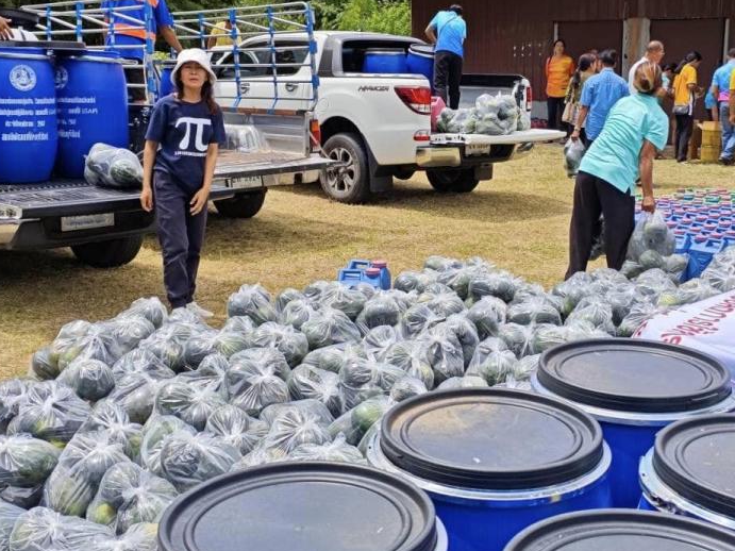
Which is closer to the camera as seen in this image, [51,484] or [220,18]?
[51,484]

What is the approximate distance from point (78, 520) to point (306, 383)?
1161 mm

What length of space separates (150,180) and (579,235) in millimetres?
2920

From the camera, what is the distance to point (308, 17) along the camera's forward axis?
8.99 m

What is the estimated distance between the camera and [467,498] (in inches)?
79.1

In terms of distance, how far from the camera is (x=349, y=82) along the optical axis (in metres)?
10.5

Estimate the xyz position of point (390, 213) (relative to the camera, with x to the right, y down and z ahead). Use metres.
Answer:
(0.26, -0.69, 10.46)

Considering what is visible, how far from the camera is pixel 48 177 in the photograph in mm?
6784

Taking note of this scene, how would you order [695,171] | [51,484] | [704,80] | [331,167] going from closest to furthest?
[51,484] → [331,167] → [695,171] → [704,80]

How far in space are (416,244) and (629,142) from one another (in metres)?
3.06

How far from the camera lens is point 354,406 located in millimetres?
3503

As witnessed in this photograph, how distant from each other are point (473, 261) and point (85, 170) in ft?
9.62

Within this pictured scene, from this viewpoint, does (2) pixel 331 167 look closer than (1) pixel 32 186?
No

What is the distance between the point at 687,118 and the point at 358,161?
7.41 metres

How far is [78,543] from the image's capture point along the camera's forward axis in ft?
8.17

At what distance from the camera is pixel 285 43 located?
11133mm

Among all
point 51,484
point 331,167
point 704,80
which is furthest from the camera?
point 704,80

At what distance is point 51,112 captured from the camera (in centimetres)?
659

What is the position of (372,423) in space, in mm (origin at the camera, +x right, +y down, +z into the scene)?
(19, 494, 3180)

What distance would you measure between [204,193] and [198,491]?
4023mm

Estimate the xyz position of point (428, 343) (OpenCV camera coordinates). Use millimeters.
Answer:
(248, 274, 3862)

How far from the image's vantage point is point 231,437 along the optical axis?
123 inches

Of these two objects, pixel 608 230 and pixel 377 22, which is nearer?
pixel 608 230
